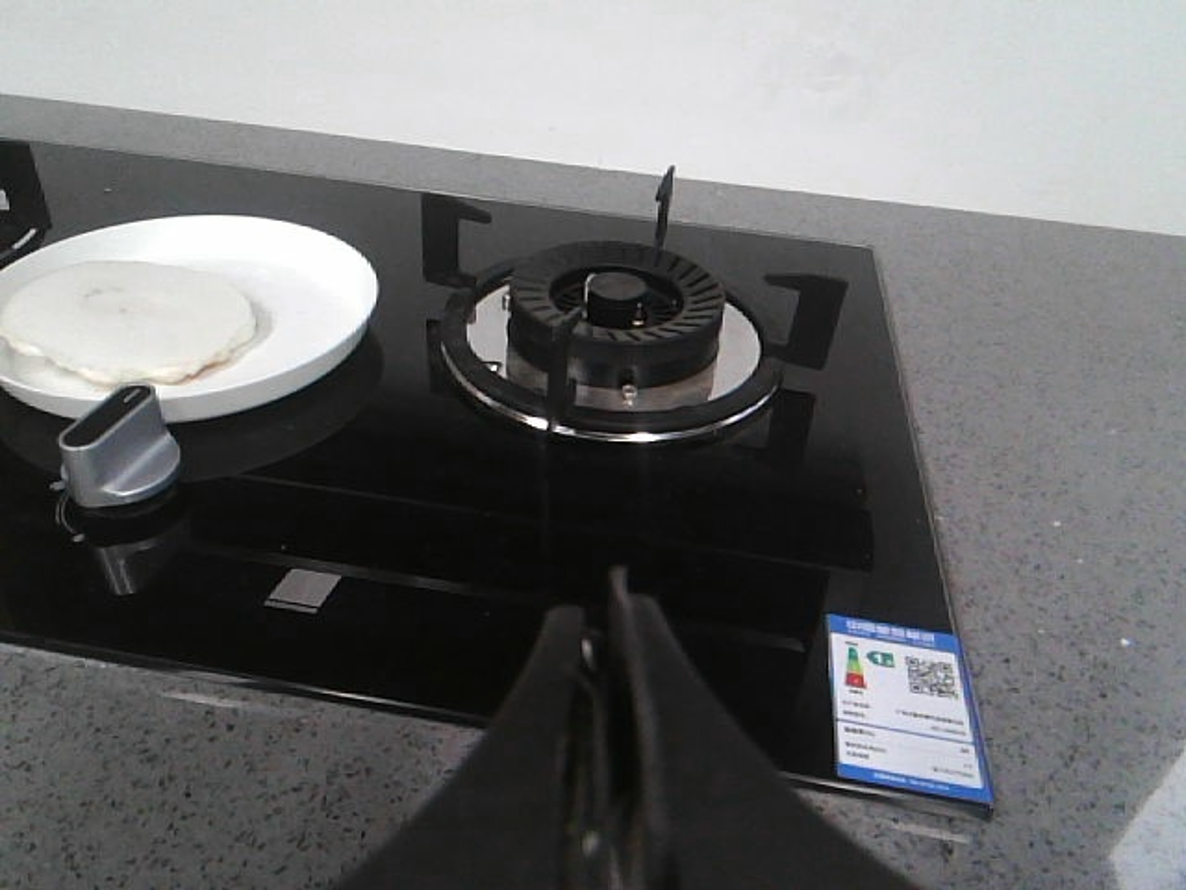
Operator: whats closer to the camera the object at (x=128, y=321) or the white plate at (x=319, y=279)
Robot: the object at (x=128, y=321)
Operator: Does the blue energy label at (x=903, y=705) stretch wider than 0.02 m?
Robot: yes
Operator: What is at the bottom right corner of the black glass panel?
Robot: A blue and white sticker
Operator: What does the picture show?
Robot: A robot gripper reaches toward a black gas stove with a burner, a knob, and a round white pan holding a flat, pale, round item.
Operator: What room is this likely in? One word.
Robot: Kitchen
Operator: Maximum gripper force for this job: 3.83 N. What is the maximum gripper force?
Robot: 3.83 N
